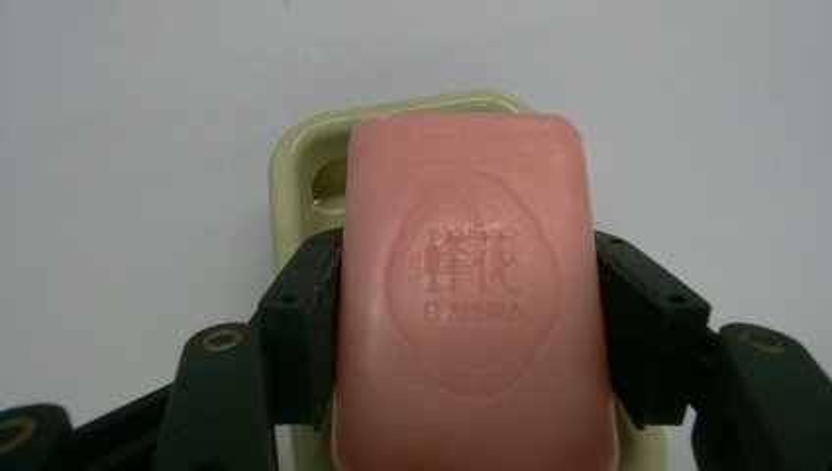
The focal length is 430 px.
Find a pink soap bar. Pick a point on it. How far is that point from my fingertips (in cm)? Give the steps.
Where the fingertips would meet: pixel (452, 264), depth: about 11.4 cm
Pink soap bar: pixel (471, 377), depth: about 6.8 cm
Forward = object depth - fingertip depth = 6.8 - 11.4 = -4.6 cm
Right of the fingertips: about -0.1 cm
Down from the fingertips: about 1.5 cm
Distance = sqrt(forward^2 + right^2 + down^2) = sqrt((-4.6)^2 + (-0.1)^2 + 1.5^2) = 4.8 cm
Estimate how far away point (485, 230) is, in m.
0.074
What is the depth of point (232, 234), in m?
0.150
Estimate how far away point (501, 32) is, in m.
0.187
